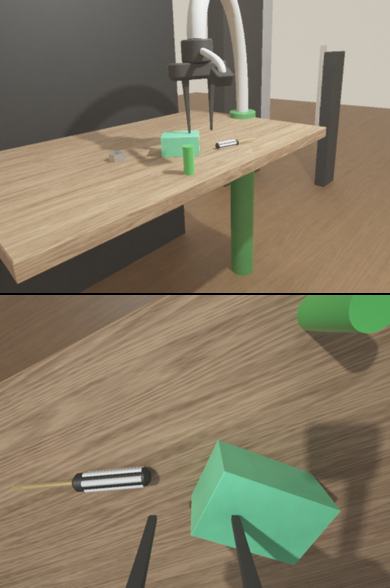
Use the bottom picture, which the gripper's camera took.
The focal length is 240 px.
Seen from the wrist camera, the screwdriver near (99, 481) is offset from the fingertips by 0.074 m left.
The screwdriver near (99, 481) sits 0.186 m from the camera.
